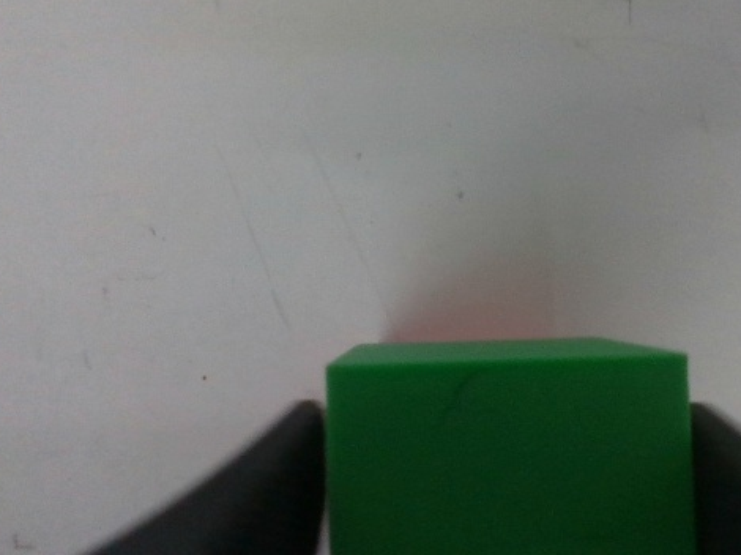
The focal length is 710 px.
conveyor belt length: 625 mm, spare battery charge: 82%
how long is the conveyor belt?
625 mm
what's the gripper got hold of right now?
a green block
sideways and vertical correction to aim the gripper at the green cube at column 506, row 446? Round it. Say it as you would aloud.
Right zero centimetres / up one centimetre
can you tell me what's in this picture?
a close-up of a green block between two blurry dark gripper fingers, over a scuffed whitish surface with a faint reddish patch behind the block.
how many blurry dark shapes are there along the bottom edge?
two
